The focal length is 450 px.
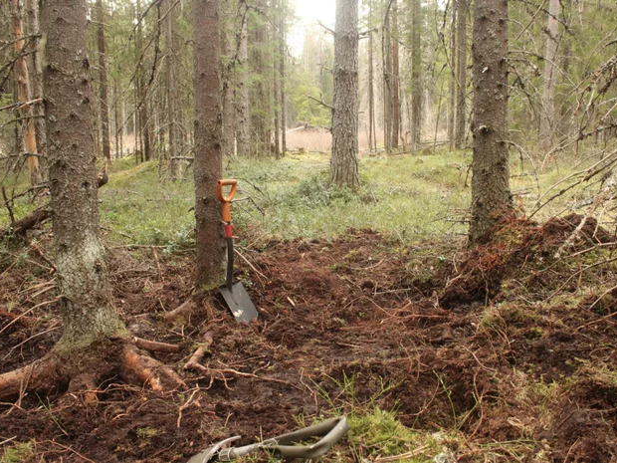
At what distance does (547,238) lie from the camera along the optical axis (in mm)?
4004

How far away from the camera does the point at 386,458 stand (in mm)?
2149

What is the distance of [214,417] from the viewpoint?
105 inches

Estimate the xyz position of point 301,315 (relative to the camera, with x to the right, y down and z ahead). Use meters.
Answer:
(-0.07, 0.80, 4.31)

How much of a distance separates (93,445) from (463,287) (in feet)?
10.8

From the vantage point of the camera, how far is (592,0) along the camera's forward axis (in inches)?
447

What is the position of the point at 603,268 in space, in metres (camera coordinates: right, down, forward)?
(2.46, 0.31, 3.70)

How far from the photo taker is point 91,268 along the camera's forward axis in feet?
10.2

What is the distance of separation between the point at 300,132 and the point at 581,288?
32734 mm

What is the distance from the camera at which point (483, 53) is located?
178 inches

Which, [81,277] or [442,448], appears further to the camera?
[81,277]

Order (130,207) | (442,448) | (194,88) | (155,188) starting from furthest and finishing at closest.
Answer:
(155,188), (130,207), (194,88), (442,448)

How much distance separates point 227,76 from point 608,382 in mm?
4555

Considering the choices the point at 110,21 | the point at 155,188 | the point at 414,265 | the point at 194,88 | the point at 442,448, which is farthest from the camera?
the point at 110,21

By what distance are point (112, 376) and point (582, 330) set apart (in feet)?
10.5

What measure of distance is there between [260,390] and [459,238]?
3461 mm

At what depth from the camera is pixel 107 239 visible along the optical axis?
20.2ft

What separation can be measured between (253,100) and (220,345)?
18045 millimetres

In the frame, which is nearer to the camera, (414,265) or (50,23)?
(50,23)

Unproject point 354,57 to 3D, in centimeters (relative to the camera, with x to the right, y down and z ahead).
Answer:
(95, -358, 925)

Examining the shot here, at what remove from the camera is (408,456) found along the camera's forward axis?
2143mm

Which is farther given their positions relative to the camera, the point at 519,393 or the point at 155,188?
the point at 155,188

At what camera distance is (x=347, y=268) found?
17.7 feet
